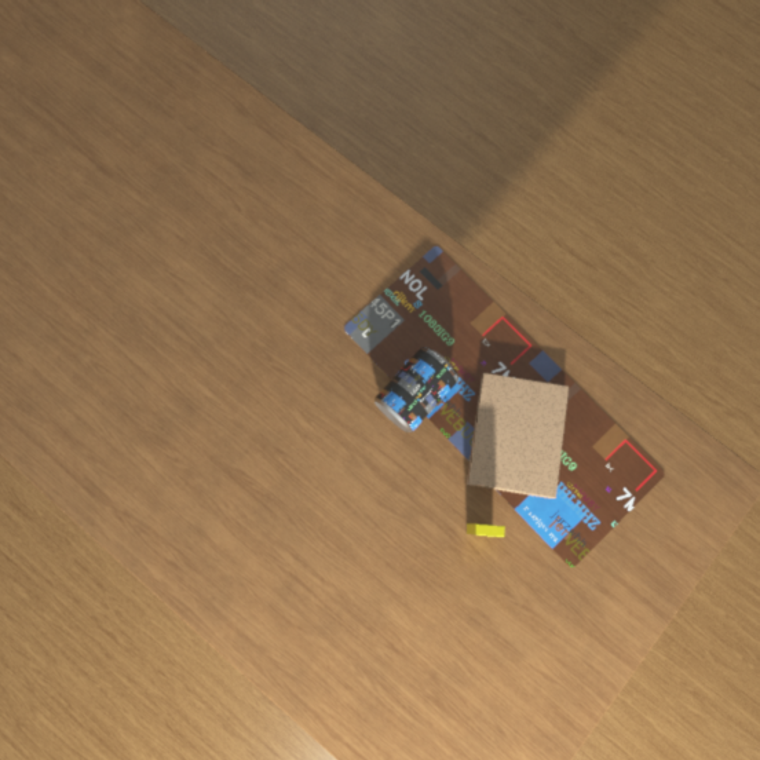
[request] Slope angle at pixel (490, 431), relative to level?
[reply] 0°
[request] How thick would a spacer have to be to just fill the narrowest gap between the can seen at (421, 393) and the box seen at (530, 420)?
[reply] 4 centimetres
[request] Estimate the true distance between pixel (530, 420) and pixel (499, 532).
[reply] 19 centimetres
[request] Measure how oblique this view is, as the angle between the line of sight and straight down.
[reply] 12°
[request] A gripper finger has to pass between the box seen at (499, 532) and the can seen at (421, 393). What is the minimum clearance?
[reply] 15 centimetres
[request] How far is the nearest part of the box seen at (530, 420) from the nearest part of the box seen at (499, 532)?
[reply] 5 centimetres
